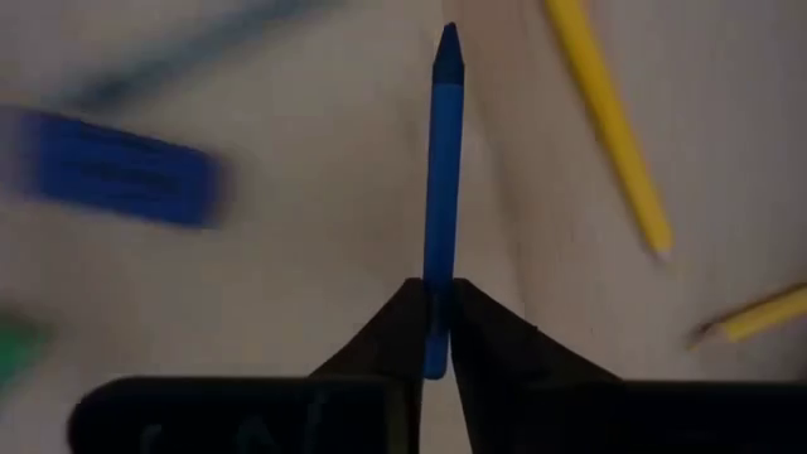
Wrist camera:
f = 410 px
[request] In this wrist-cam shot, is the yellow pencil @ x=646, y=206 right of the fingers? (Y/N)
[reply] Y
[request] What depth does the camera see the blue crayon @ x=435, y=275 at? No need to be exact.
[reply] roughly 96 mm
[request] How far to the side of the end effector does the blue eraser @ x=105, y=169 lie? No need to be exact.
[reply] left by 85 mm
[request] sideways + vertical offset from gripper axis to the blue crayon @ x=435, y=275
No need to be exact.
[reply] left by 3 mm / up by 13 mm
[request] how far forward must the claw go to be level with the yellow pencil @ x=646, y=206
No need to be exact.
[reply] roughly 30 mm
